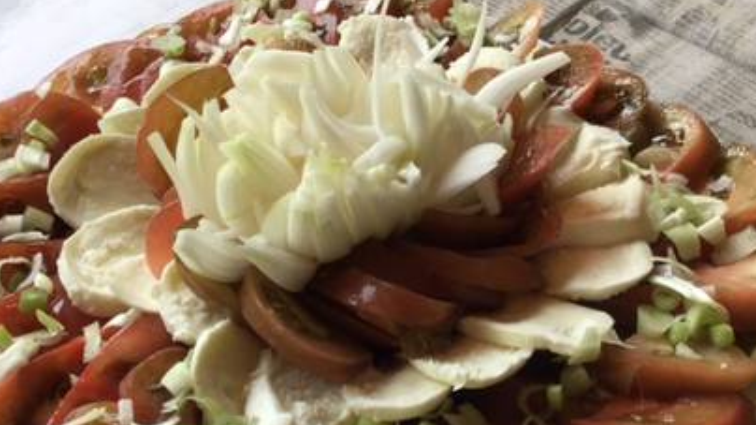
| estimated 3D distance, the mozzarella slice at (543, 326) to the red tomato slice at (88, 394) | 13.8cm |
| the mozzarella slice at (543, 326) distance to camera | 57.1cm |
